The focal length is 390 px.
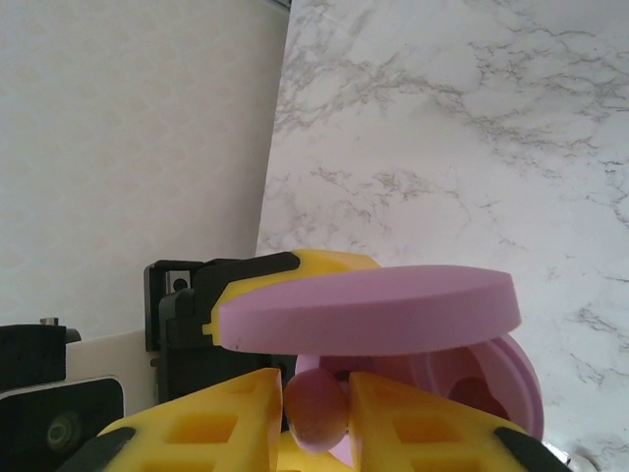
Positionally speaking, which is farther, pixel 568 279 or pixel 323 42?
pixel 323 42

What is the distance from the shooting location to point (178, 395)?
133mm

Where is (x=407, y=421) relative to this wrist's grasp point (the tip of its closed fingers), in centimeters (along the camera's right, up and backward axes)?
(1.6, 0.2, 2.4)

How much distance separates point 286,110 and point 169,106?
0.20m

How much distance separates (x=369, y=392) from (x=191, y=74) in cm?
72.7

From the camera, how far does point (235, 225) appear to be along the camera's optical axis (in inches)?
30.52

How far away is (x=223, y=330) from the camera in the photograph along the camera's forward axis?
7.3cm

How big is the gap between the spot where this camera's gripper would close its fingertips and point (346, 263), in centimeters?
3.3

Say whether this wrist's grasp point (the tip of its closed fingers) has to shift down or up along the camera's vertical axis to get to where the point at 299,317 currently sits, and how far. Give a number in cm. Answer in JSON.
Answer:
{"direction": "up", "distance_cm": 2.3}

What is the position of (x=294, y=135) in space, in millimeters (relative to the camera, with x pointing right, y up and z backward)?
(-38, 176, -673)

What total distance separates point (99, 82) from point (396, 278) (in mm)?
684

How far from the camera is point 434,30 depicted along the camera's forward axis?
454 mm

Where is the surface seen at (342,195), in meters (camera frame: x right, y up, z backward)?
(0.038, 0.059, -0.559)

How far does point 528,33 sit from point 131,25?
0.58 meters

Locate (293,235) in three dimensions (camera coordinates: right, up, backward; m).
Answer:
(-0.038, 0.001, -0.648)

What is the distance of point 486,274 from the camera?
65 mm

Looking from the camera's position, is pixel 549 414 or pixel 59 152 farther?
pixel 59 152

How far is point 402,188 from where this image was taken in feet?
1.55

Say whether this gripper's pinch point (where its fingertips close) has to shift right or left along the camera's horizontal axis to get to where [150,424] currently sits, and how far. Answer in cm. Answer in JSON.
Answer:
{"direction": "left", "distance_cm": 2.9}

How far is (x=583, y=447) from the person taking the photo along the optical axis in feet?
1.00

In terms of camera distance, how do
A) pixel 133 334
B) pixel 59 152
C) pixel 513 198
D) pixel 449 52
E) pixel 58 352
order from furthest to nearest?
pixel 59 152 > pixel 449 52 > pixel 513 198 > pixel 133 334 > pixel 58 352

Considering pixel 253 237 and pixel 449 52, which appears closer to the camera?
pixel 449 52

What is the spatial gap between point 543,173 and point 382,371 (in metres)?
0.33

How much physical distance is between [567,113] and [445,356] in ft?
1.12

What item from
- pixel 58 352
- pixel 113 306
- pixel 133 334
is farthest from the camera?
pixel 113 306

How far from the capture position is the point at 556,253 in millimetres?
332

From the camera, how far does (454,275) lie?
0.07 m
